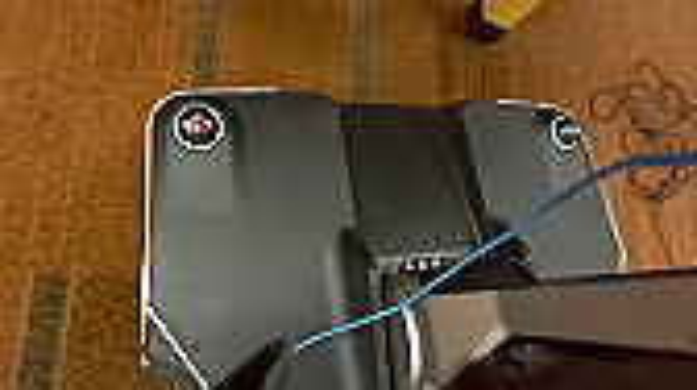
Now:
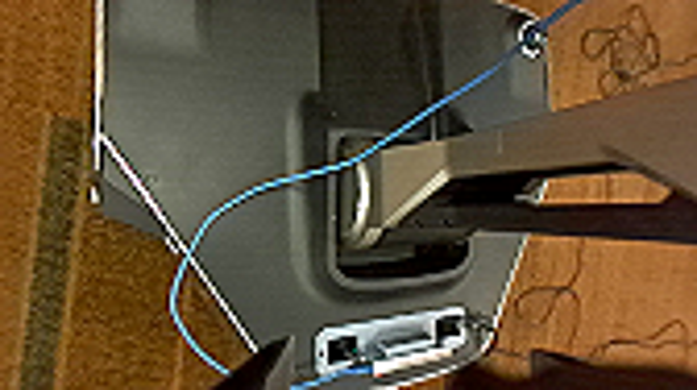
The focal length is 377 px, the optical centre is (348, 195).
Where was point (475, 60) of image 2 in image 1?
[509, 163]
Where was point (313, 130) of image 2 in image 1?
[353, 268]
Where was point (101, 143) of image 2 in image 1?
[149, 320]
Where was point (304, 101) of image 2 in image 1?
[343, 239]
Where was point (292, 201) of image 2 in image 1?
[340, 349]
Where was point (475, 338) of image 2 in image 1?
out of view
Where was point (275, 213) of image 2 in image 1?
[323, 366]
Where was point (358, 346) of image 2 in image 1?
out of view
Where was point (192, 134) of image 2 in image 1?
[234, 292]
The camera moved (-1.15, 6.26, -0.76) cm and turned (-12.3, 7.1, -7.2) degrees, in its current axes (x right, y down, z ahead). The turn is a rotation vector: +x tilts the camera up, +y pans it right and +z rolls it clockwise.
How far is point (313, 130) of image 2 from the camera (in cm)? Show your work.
Same point in image 1: (353, 268)
Lens distortion: small
Without the rotation = (353, 268) rotated by (12.3, -7.1, 7.2) degrees = (302, 184)
Disparity in y = 184 - 130 = 54 px
Pixels from centre = 184 - 195 = -11 px
Depth = (focal length × move down - pixels from centre × move ahead) / disparity = (377 × 6.26 - (-11) × (-0.76)) / 54 = (2360.02 - 8.36) / 54 = 2351.66 / 54 = 43.5 cm
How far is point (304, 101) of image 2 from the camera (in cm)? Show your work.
Same point in image 1: (343, 239)
Lens distortion: small
Without the rotation = (343, 239) rotated by (12.3, -7.1, 7.2) degrees = (296, 154)
Disparity in y = 154 - 101 = 53 px
Pixels from centre = 154 - 195 = -41 px
Depth = (focal length × move down - pixels from centre × move ahead) / disparity = (377 × 6.26 - (-41) × (-0.76)) / 53 = (2360.02 - 31.16) / 53 = 2328.86 / 53 = 43.9 cm
